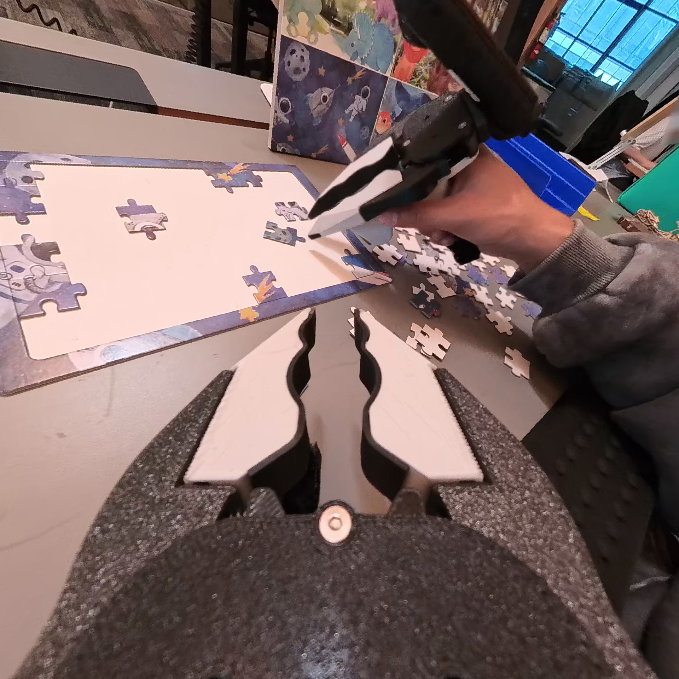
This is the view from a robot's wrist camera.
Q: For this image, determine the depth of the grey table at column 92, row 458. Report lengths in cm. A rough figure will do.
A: That's 14 centimeters.
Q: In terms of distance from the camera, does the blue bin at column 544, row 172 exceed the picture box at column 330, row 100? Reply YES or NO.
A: YES
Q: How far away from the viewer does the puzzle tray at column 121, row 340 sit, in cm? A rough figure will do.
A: About 18 centimeters.
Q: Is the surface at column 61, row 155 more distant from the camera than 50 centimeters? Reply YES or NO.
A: NO
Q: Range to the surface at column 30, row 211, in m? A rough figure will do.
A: The camera is 0.20 meters from the surface at column 30, row 211.
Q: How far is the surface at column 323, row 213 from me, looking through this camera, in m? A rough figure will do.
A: Its depth is about 0.26 meters.
